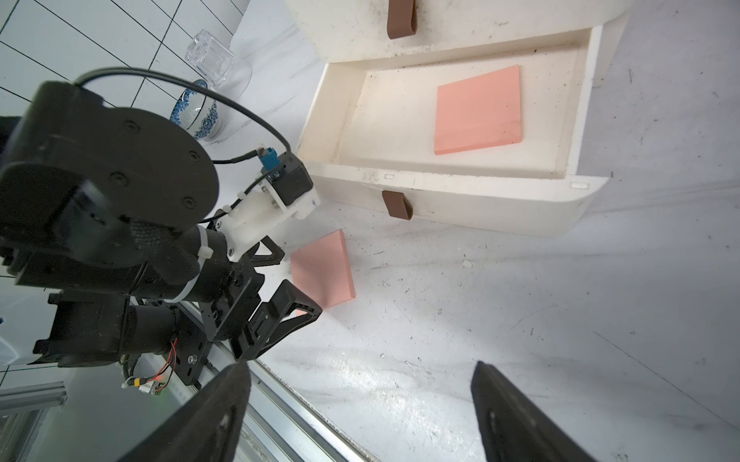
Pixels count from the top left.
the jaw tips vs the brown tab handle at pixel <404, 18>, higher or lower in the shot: lower
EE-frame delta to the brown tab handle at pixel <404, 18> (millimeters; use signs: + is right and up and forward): (+31, +134, +172)
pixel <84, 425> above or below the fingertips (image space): below
